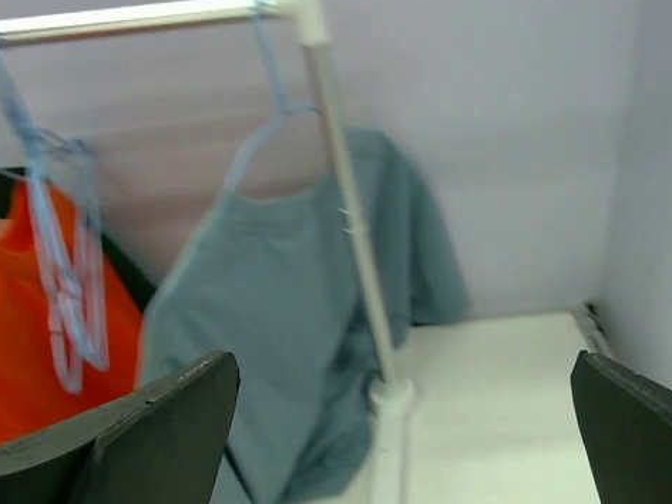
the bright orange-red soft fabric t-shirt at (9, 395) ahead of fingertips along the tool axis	136 mm
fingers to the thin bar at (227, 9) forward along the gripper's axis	367 mm
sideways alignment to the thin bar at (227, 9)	139 mm to the left
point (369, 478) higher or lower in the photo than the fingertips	lower
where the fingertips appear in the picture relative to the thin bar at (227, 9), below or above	below
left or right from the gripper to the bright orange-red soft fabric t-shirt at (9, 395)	left
